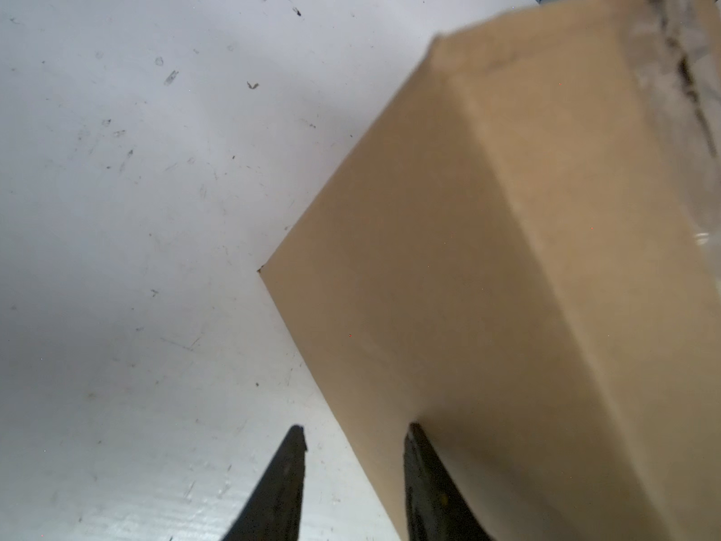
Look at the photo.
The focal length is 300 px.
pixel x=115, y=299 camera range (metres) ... 0.150
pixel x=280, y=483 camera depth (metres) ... 0.070
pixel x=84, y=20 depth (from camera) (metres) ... 0.163
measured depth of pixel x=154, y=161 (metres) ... 0.167
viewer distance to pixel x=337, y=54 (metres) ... 0.235
